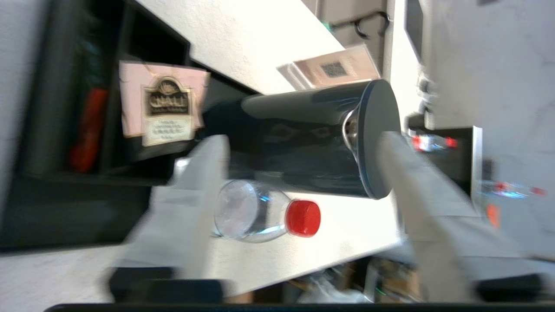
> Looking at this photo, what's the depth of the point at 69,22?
8.6in
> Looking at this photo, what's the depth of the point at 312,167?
11.6in
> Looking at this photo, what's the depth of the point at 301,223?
9.8in
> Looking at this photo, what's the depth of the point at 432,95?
61.1in
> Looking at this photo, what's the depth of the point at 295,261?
25.6in
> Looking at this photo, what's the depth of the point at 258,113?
13.4in
